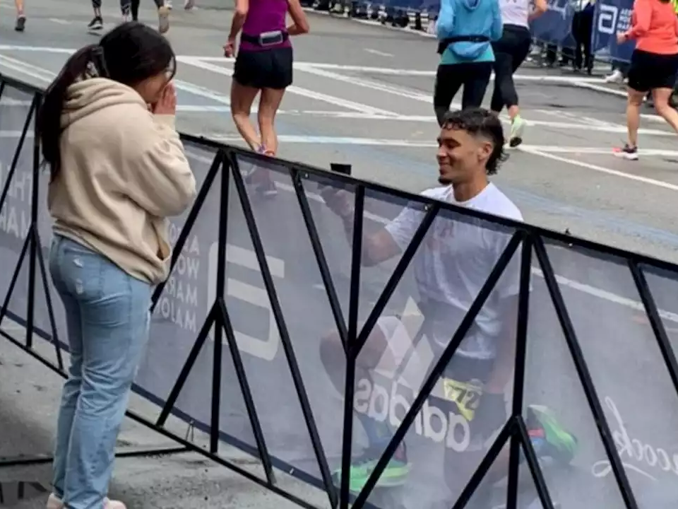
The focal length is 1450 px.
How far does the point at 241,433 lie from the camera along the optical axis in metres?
5.14

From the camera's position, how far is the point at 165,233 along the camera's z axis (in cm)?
465

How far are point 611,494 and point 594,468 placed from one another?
0.26 feet

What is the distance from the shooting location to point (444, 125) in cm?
539

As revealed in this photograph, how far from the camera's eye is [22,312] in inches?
252

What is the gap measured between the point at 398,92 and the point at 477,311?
14.6 m

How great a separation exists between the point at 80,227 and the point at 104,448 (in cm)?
74

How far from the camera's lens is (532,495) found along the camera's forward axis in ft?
13.1

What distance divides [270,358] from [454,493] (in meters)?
0.98

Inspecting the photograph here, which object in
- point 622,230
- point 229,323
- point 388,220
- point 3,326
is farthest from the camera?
point 622,230

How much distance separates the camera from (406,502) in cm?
441

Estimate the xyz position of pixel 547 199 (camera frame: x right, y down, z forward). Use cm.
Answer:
(169, -44, 1176)

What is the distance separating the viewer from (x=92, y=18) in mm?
25335

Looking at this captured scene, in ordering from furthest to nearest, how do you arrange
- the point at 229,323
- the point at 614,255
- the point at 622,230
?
the point at 622,230
the point at 229,323
the point at 614,255

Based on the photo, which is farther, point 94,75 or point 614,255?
point 94,75

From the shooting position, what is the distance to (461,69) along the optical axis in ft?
38.9

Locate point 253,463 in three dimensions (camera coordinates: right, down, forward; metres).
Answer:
(-0.31, 0.76, 5.28)

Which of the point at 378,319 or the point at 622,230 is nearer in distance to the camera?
the point at 378,319

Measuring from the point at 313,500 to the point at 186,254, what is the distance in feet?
3.31

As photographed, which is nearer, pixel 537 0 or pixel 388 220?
pixel 388 220

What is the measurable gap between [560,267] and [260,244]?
1345mm

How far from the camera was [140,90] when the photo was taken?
4.48 m

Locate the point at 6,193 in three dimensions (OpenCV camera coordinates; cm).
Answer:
(-146, -27, 637)
